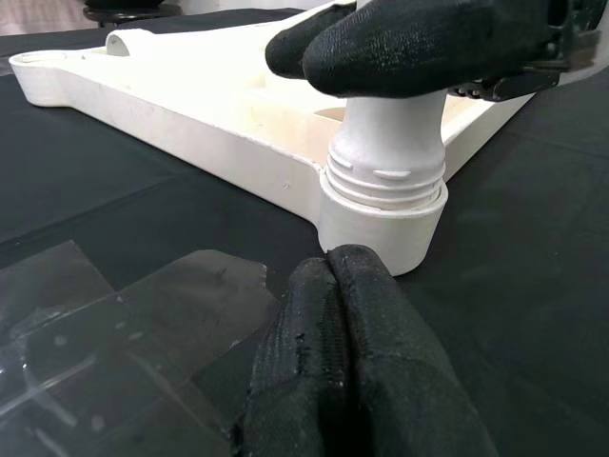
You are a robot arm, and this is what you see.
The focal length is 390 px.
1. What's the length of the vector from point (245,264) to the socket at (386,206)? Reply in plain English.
The actual distance between point (245,264) and the socket at (386,206) is close to 66 mm.
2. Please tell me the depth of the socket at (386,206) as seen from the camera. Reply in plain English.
Relative to the camera, the socket at (386,206) sits at a depth of 141 mm.
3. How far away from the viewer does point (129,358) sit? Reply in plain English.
The estimated depth of point (129,358) from the camera is 125 mm.
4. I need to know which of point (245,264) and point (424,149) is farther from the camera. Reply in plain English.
Of point (245,264) and point (424,149), the more remote from the camera is point (245,264).
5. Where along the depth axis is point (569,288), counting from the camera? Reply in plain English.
The distance between the camera and point (569,288) comes out to 161 mm.
